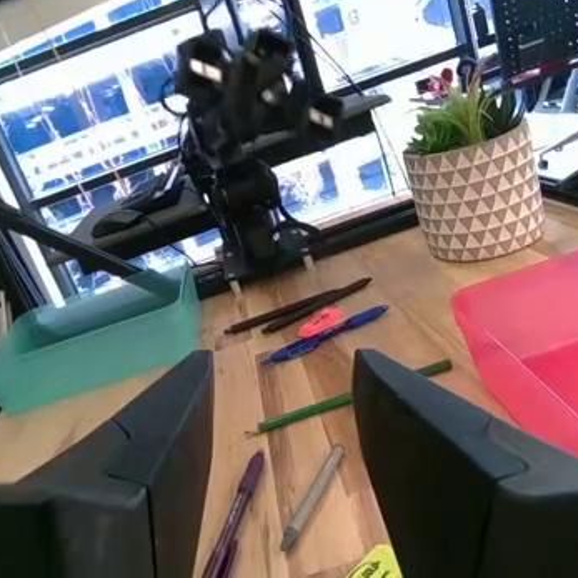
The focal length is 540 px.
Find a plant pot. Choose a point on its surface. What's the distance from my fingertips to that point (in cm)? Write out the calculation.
Where the fingertips would meet: pixel (290, 373), depth ≈ 10.9 cm
Plant pot: pixel (473, 184), depth ≈ 56.0 cm
Ahead = object depth − fingertip depth = 56.0 − 10.9 = 45.1 cm
Right of the fingertips ≈ 23.4 cm
Down from the fingertips ≈ -11.8 cm
Distance = √(ahead² + right² + down²) = √(45.1² + 23.4² + (-11.8)²) = 52.2 cm
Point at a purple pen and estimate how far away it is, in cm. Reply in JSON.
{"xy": [249, 487], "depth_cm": 37.0}
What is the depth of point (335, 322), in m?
0.57
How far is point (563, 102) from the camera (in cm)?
310.3
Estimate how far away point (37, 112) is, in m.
3.39
